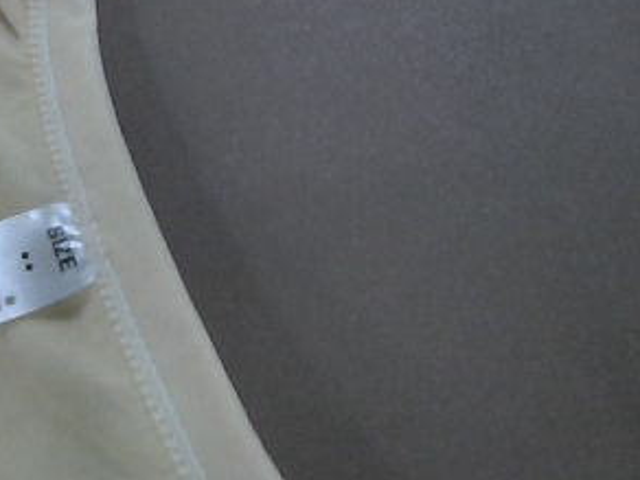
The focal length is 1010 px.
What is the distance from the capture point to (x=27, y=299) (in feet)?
0.67

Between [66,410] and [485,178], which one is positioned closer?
[66,410]

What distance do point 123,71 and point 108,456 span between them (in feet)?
0.29

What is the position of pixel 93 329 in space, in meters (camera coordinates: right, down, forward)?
(-0.045, 0.018, 0.202)

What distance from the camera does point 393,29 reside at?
23.7 cm

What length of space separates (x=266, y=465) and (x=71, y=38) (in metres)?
0.10

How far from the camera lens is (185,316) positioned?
203mm

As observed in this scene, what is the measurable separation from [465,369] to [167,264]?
6.4 cm

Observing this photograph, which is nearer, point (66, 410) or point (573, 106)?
point (66, 410)

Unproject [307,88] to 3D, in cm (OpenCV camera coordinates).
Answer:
(-0.3, -3.5, 23.1)

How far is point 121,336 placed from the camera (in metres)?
0.20

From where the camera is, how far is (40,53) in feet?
0.72

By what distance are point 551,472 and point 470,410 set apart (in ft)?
0.06

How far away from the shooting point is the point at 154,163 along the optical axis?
224 millimetres

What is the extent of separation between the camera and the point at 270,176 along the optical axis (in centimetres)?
22.4

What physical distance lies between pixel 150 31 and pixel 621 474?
140 millimetres

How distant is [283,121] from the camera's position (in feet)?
0.75

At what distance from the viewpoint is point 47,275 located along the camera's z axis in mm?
205

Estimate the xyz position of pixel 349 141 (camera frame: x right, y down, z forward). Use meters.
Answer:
(0.007, -0.022, 0.227)

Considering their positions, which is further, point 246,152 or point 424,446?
point 246,152
